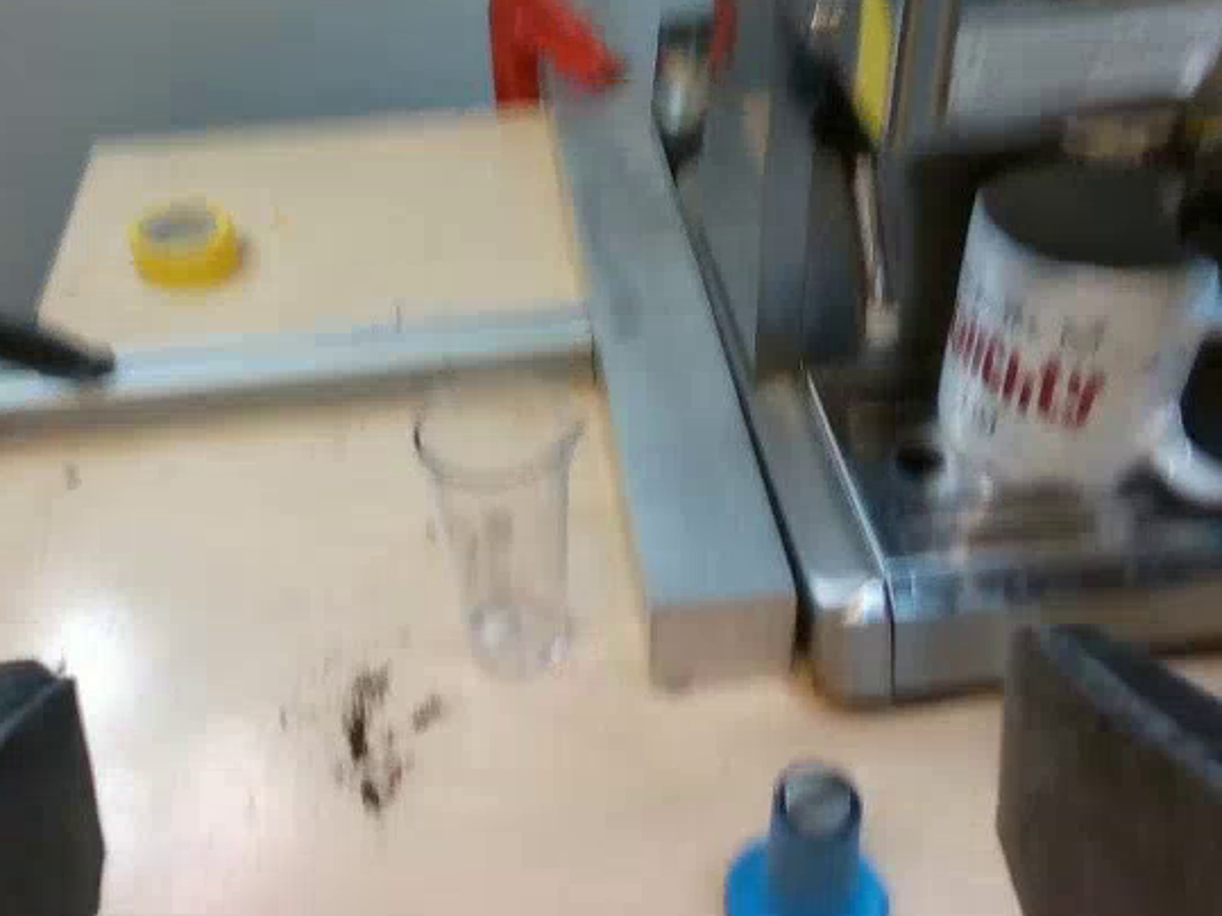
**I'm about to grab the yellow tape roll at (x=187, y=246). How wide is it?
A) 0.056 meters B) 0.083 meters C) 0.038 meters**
A

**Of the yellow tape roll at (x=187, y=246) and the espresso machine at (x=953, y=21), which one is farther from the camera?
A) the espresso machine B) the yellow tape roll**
B

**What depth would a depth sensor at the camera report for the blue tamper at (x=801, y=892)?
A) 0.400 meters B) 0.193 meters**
A

